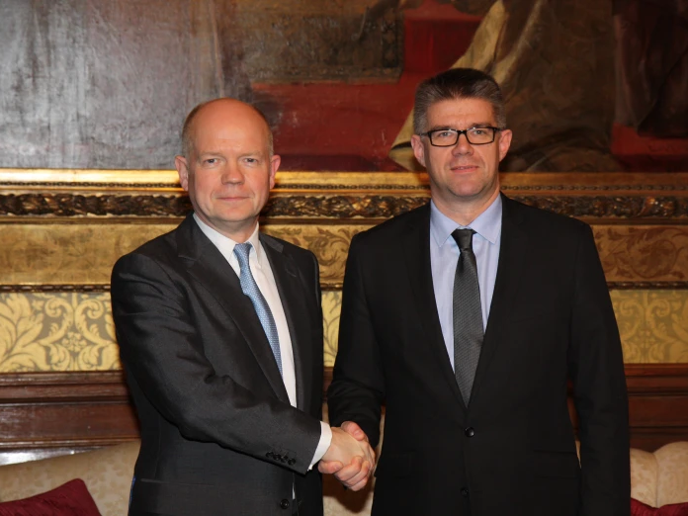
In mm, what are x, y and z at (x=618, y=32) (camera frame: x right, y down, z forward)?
(1245, -1025, 3918)

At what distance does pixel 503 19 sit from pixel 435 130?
1424 millimetres

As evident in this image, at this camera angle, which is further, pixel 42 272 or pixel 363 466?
pixel 42 272

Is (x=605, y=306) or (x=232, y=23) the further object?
(x=232, y=23)

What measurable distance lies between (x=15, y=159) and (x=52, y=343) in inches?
31.1

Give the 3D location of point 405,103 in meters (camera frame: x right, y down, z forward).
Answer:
(0.27, -0.68, 3.83)

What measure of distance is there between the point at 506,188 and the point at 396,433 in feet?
5.37

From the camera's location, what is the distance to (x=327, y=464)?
8.07ft

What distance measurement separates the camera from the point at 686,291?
400 cm

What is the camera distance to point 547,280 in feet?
8.46

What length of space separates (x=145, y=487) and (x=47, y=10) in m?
2.17

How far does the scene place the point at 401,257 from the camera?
2718mm

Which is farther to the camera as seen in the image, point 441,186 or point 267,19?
point 267,19

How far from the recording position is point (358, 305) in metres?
2.75

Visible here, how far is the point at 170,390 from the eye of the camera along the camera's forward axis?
2317 mm

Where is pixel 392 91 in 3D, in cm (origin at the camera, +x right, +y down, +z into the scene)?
(22, -73, 382)

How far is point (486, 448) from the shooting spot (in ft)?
8.02

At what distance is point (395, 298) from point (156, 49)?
171cm

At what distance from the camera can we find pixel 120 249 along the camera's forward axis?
3699mm

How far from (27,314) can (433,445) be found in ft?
6.61

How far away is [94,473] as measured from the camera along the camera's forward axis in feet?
11.4
